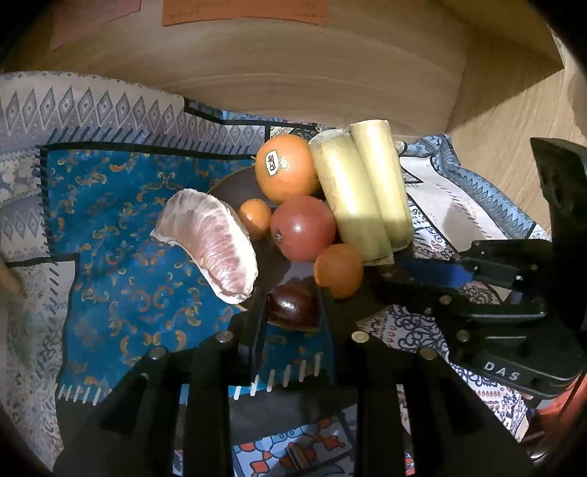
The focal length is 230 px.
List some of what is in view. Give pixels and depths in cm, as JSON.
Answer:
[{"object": "dark brown plate", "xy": [235, 187], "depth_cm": 21.4}, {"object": "curved wooden wall", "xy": [294, 73], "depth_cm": 24.2}, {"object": "red apple", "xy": [303, 228], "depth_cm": 15.2}, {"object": "dark red-brown fruit", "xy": [294, 306], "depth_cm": 12.0}, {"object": "pomelo wedge", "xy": [213, 242], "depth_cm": 13.5}, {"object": "sticker", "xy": [272, 163], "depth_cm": 17.9}]

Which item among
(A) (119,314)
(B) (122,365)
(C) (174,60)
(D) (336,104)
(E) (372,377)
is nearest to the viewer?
(E) (372,377)

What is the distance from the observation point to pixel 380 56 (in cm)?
23.9

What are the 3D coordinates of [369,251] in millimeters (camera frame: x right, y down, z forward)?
(55, 11, 157)

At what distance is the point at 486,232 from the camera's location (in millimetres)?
246

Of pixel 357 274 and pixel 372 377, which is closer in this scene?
pixel 372 377

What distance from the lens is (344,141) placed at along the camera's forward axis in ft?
0.52

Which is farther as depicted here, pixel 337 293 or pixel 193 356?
pixel 337 293

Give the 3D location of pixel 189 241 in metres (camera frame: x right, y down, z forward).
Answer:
(-0.070, 0.003, 0.140)

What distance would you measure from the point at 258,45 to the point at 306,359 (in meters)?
0.32

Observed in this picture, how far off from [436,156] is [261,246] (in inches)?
16.06

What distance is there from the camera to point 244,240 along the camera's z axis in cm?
13.3

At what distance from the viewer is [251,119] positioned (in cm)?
25.6

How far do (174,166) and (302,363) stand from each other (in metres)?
0.20

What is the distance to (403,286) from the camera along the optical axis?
12.4 centimetres

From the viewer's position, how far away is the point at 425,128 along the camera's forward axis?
35.7 cm

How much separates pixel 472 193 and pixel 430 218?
20.0 cm

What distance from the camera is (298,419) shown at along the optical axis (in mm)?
98
